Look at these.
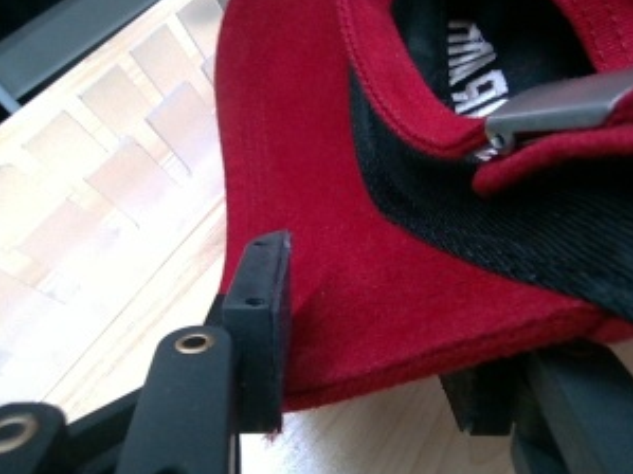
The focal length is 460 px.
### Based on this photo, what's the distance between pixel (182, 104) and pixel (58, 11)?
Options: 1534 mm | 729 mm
1534 mm

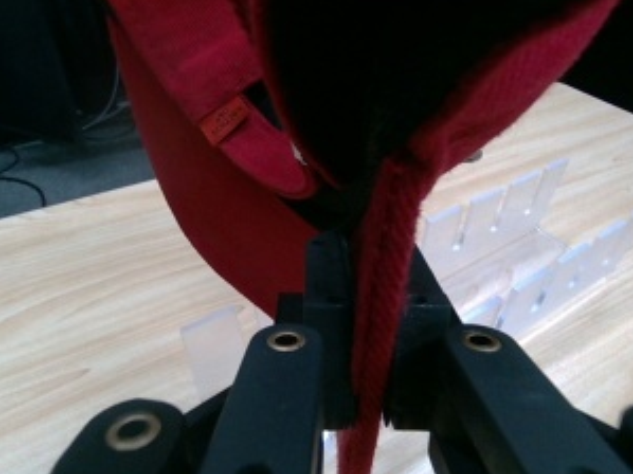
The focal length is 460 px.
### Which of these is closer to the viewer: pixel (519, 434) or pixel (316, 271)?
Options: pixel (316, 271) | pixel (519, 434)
pixel (519, 434)

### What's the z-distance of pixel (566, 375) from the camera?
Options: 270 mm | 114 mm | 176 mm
270 mm

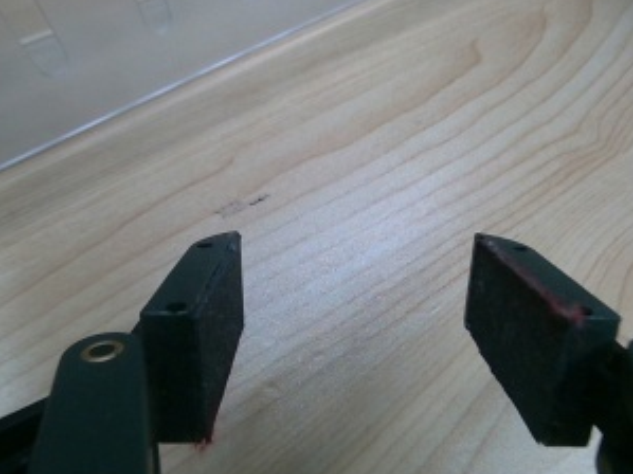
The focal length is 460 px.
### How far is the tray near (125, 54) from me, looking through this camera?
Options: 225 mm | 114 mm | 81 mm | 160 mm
160 mm

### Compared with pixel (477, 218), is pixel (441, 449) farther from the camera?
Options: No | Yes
No

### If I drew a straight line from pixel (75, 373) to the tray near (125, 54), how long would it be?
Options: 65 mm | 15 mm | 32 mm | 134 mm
134 mm

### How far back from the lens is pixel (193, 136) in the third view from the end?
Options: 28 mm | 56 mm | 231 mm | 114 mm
231 mm

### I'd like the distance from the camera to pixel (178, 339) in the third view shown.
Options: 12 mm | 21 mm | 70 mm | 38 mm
70 mm

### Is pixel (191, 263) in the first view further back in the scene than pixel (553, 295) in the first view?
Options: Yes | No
Yes

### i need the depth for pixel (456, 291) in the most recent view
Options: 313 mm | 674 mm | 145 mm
145 mm

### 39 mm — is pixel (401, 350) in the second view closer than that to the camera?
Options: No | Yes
No

